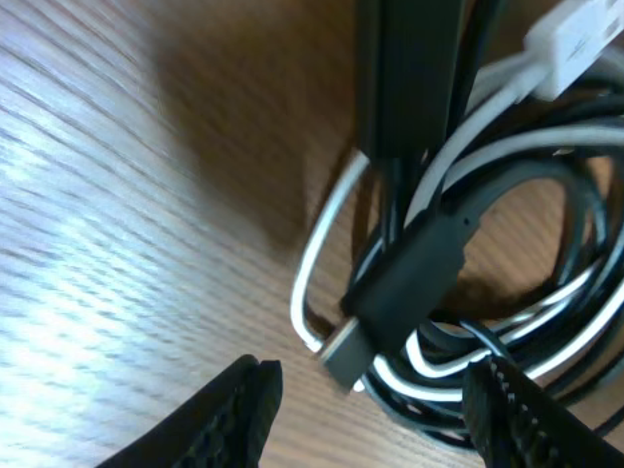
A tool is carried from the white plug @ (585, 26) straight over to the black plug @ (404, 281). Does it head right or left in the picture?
left
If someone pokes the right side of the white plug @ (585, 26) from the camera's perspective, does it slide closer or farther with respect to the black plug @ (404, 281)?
closer
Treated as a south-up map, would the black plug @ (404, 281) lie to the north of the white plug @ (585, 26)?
yes
